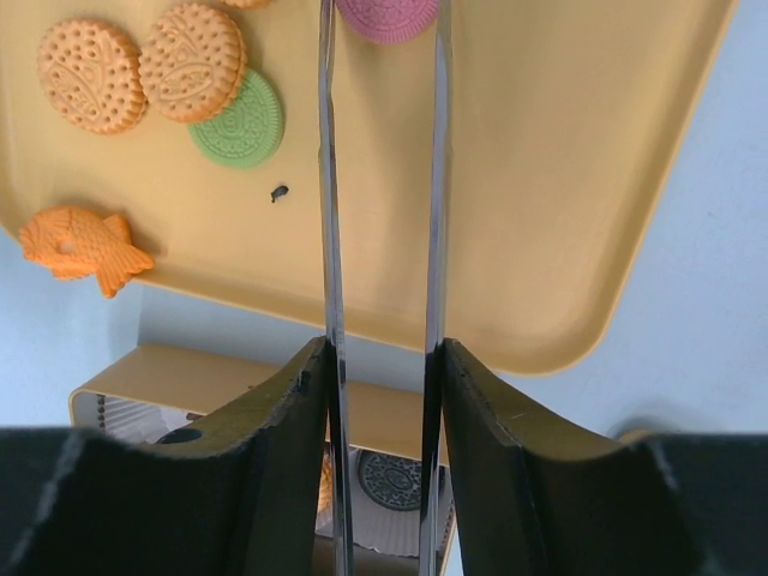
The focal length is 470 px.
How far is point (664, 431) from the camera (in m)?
0.23
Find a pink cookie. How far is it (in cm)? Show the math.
Location: (382, 21)
Edge pixels: (347, 22), (431, 22)
Size in the image = 431 - 347 = 84 px
Actual size ~ 3.3 cm
Distance = focal length * actual size / size in the image = 470 * 3.3 / 84 = 18.5 cm
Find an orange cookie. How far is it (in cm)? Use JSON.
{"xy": [87, 57], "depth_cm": 20.1}
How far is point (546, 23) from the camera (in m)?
0.18
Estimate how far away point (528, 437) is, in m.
0.07
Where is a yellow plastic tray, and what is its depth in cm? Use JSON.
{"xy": [577, 90], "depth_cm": 18.6}
